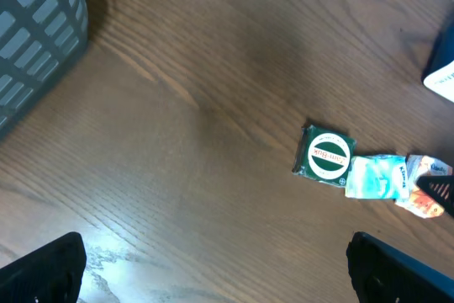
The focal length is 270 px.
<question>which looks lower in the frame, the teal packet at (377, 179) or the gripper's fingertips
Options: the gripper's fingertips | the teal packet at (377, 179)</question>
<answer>the gripper's fingertips</answer>
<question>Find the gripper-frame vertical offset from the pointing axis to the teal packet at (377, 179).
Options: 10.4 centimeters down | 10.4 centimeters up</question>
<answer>10.4 centimeters down</answer>
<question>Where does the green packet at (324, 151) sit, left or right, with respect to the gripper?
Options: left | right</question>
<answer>right</answer>
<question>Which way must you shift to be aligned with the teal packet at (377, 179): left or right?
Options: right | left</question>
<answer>right</answer>
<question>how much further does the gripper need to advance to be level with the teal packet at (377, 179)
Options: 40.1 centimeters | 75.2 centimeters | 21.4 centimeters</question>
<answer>21.4 centimeters</answer>
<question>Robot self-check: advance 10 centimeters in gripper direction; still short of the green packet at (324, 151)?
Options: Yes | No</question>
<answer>Yes</answer>
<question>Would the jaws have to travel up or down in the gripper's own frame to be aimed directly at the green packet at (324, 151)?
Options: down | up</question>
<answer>down</answer>
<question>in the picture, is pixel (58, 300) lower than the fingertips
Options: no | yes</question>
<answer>yes</answer>
